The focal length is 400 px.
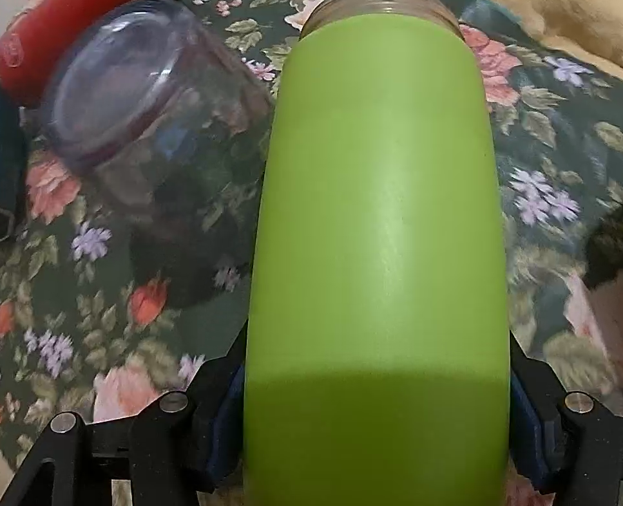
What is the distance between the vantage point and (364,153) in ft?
0.266

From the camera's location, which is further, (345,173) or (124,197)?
(124,197)

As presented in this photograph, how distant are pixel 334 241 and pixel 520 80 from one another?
128mm

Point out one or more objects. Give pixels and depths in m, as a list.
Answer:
- lime green cup [377,290]: 0.074 m

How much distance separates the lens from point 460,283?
75mm

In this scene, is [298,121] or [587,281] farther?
[587,281]

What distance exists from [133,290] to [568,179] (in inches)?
7.45

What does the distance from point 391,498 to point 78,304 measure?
171 millimetres

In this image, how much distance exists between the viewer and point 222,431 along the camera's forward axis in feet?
0.252

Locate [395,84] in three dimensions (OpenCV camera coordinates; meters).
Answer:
(0.019, -0.039, 0.084)

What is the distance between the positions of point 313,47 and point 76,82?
0.069 metres

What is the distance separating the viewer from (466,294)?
0.075 metres

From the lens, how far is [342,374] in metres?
0.071

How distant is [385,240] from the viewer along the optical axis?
0.076m

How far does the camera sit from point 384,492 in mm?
63

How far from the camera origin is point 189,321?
0.156 m

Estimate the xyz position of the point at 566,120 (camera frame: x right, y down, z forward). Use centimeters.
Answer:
(10.5, -5.5, 13.5)

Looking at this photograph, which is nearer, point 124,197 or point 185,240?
point 124,197
